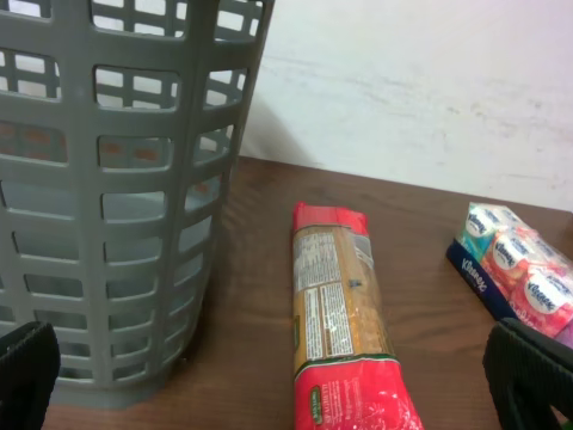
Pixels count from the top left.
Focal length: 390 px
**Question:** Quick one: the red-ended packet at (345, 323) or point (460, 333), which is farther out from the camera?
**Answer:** Point (460, 333)

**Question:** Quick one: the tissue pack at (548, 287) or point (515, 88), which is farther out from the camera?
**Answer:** Point (515, 88)

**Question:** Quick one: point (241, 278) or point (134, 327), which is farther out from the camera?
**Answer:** Point (241, 278)

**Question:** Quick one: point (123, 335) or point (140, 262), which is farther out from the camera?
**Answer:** Point (123, 335)

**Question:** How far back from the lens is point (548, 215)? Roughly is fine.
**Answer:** 655 mm

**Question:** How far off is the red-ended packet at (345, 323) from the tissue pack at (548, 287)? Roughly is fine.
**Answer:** 191 mm

